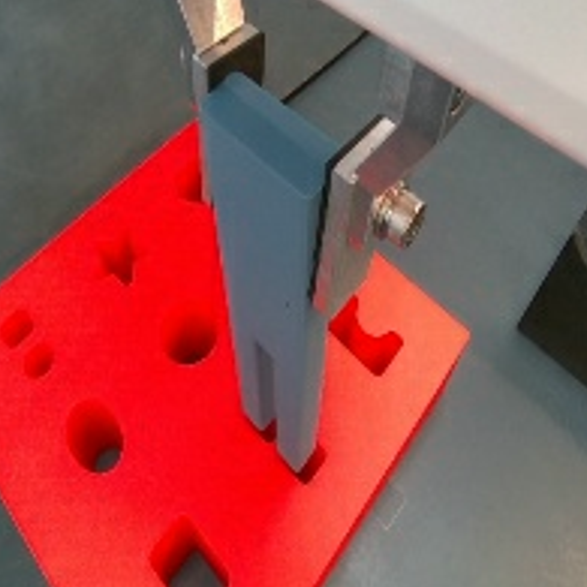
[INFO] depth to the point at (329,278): 13 centimetres
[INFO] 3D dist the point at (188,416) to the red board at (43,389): 8 centimetres
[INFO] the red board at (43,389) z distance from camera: 25 centimetres
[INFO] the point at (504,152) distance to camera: 43 centimetres
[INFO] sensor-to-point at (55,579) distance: 20 centimetres
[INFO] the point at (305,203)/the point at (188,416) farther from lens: the point at (188,416)
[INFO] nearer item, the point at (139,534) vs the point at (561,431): the point at (139,534)
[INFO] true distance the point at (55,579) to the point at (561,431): 30 centimetres
